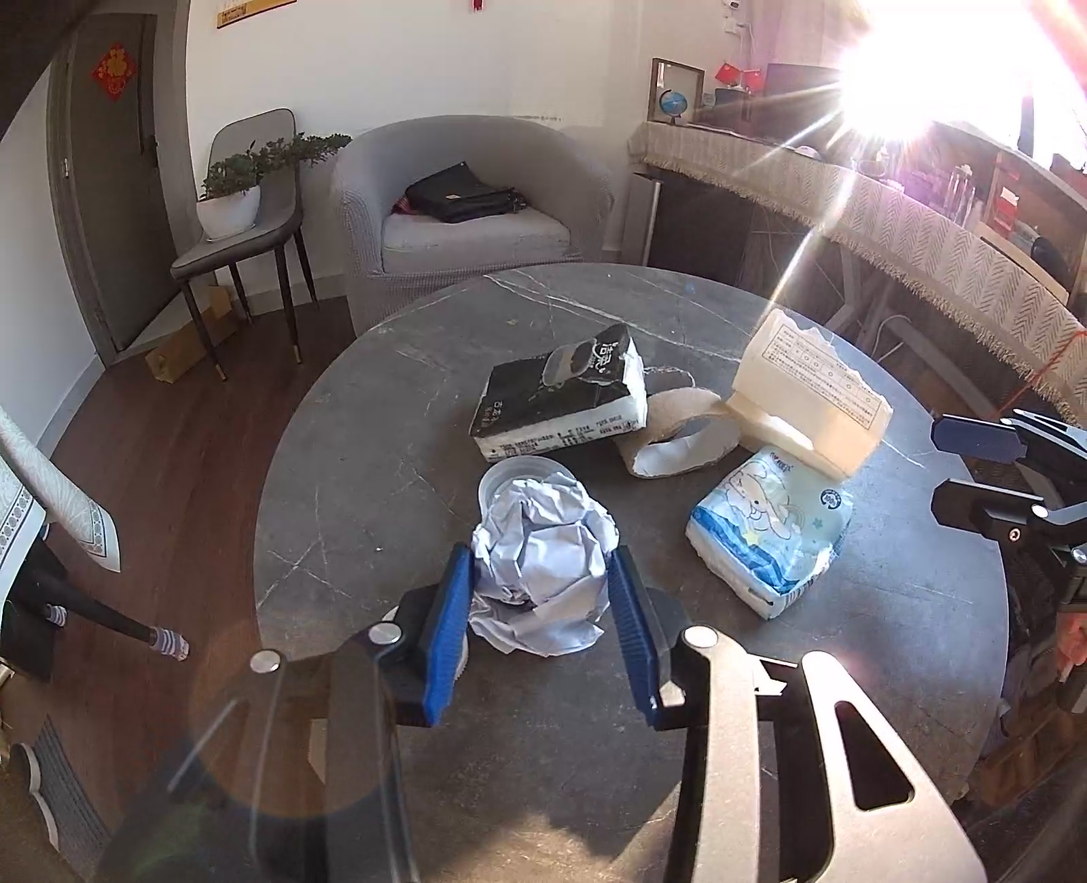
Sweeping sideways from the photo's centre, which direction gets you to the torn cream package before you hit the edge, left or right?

right

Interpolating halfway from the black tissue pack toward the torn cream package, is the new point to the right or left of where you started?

right

